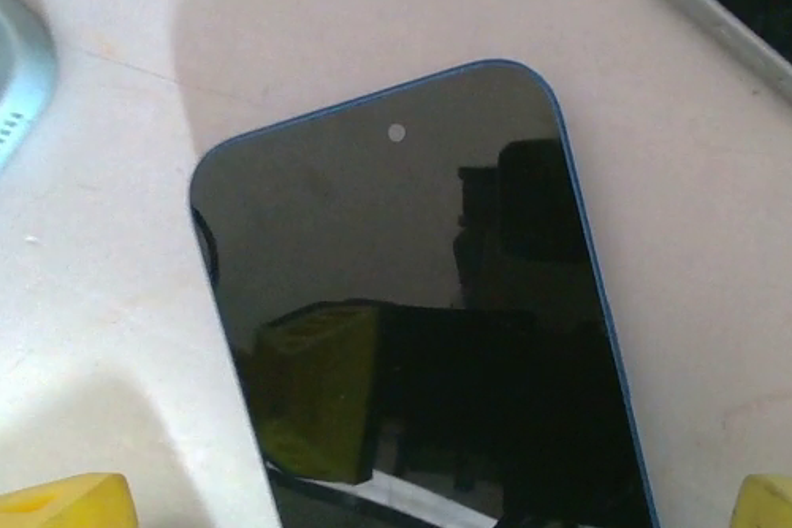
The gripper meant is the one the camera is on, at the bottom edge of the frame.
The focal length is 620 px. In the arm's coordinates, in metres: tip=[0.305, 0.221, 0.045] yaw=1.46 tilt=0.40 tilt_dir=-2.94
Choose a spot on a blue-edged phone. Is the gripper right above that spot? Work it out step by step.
Blue-edged phone: at (428, 378)
Where the gripper would land: (450, 448)
Error right in the picture ~ -0.005 m
Error up in the picture ~ 0.014 m
Picture right, in the arm's axes = (cos(yaw), sin(yaw)) = (cos(1.46), sin(1.46)) = (0.111, 0.994)
Picture up, in the arm's axes = (-sin(yaw), cos(yaw)) = (-0.994, 0.111)
Move = error right * picture right + error up * picture up = -0.005 * (0.111, 0.994) + 0.014 * (-0.994, 0.111) = (-0.014, -0.003) m
Goal = tip + move = (0.305, 0.221) + (-0.014, -0.003) = (0.291, 0.218) m
Distance to move = sqrt((-0.014)**2 + (-0.003)**2) = 0.014 m
Lined up (within 0.02 m)? 0.014 < 0.02, so yes
